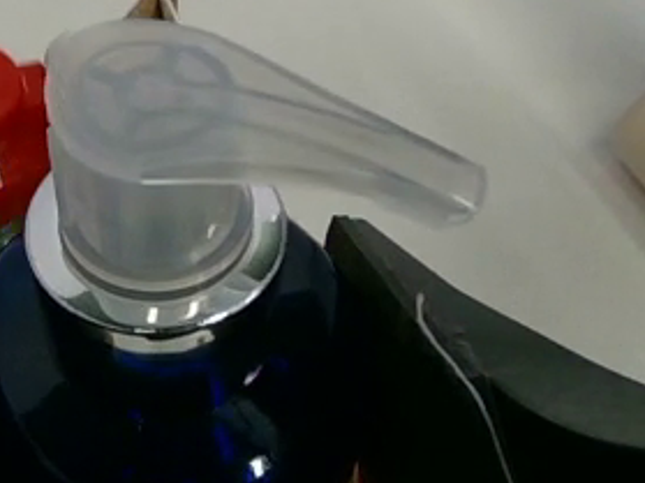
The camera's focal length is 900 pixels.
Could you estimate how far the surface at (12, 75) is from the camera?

0.145 m

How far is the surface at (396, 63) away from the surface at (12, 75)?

0.335 m

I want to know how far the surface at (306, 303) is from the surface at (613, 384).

0.038 m

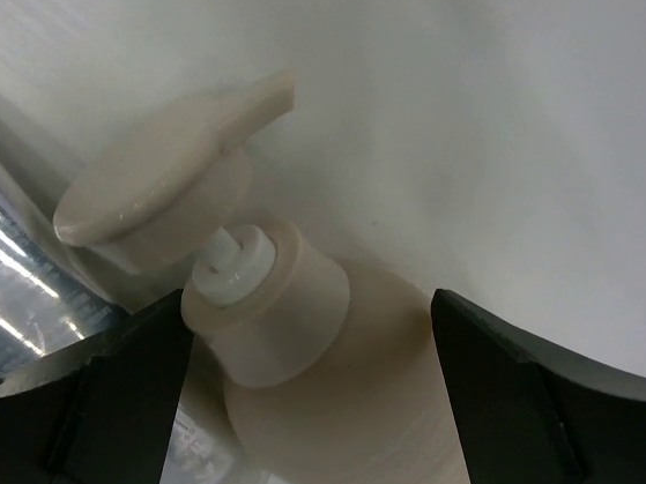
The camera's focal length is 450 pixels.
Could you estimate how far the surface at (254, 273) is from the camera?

0.116 m

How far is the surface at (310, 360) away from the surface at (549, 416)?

0.067 m

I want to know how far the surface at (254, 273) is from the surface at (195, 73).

0.059 m

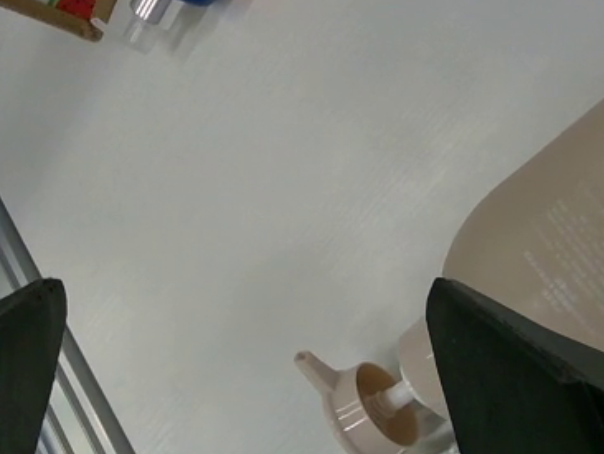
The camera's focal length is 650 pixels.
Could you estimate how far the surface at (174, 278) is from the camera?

0.403 m

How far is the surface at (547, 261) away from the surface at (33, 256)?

0.388 m

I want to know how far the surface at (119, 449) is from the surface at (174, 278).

0.128 m

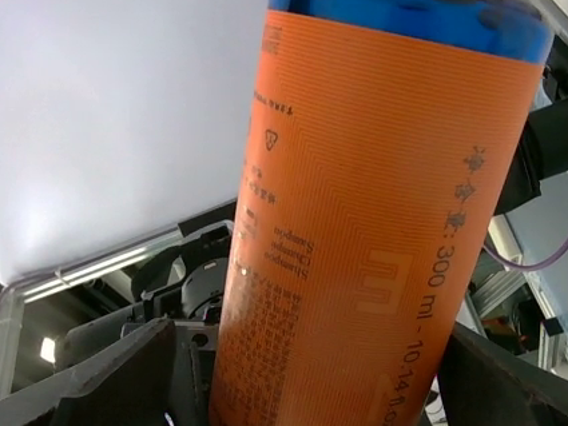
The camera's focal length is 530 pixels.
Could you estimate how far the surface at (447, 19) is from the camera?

0.085 m

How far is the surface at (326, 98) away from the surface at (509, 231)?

0.926 m

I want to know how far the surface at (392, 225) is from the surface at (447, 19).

0.036 m

